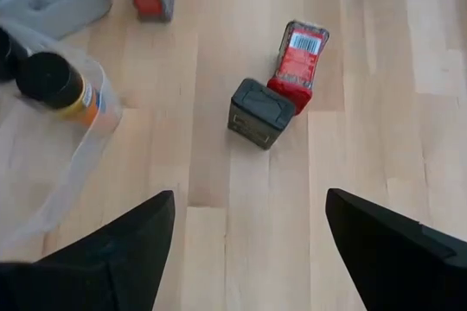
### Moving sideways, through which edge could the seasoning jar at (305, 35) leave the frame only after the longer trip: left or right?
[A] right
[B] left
B

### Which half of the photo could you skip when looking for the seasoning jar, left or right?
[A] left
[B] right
A

